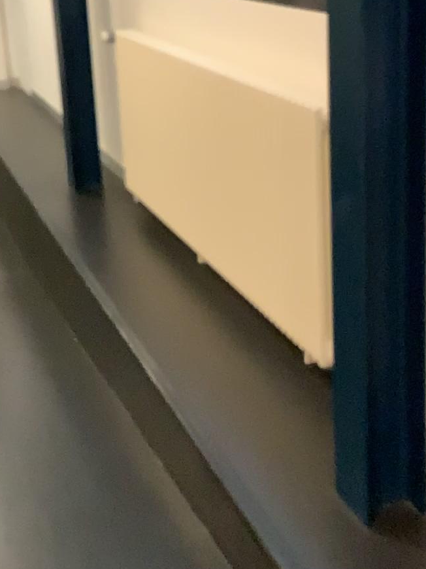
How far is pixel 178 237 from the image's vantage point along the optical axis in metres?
4.35

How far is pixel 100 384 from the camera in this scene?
3.99m

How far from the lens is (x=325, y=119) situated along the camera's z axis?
227cm

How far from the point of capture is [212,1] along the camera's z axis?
3.75m

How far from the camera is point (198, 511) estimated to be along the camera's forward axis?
2.95 m

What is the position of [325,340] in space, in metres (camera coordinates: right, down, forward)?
(0.29, 0.14, 2.72)

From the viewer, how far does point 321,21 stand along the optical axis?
280 cm

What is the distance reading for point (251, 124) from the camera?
3.21 metres

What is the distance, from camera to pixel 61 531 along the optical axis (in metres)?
2.92

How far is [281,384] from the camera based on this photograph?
3.14 meters

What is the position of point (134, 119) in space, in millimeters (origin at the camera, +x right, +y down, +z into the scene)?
(-347, -730, 4628)

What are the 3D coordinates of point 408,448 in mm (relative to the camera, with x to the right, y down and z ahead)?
(453, 377, 2506)
